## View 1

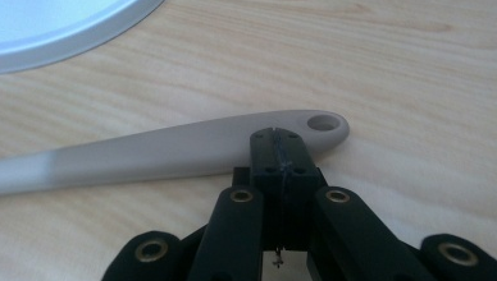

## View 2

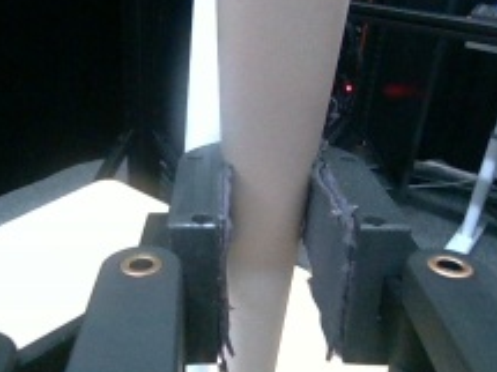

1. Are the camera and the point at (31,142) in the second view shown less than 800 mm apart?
No
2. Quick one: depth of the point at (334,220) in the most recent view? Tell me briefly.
82 mm or so.
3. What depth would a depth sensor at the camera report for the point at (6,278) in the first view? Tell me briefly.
Looks like 103 mm.
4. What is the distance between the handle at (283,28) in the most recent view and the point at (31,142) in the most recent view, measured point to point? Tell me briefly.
Just about 1595 mm.
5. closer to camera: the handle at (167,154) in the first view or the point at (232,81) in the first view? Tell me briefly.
I'd say the handle at (167,154) in the first view.
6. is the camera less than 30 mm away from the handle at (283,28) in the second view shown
No
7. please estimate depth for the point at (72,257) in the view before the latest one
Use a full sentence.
The camera is 106 mm from the point at (72,257) in the view before the latest one.
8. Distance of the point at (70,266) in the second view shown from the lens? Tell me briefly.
Close to 535 mm.
